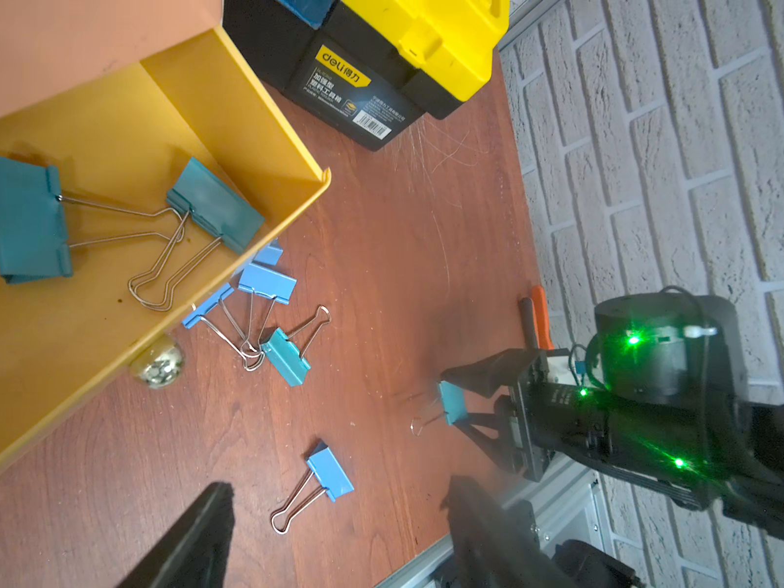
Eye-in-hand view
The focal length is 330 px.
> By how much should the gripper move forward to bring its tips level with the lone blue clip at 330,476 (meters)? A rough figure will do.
0.16 m.
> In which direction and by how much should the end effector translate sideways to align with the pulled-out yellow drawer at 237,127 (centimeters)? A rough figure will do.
6 cm left.
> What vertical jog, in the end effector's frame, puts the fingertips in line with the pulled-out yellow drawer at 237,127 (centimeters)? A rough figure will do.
9 cm up.
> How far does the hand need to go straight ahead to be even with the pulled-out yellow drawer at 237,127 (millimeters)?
138 mm.
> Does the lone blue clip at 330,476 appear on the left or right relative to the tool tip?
Left.
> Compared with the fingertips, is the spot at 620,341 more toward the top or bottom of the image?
Top.
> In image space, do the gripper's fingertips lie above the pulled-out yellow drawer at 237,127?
No.
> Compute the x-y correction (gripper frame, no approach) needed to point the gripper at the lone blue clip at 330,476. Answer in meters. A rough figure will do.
0.01 m left and 0.20 m down.
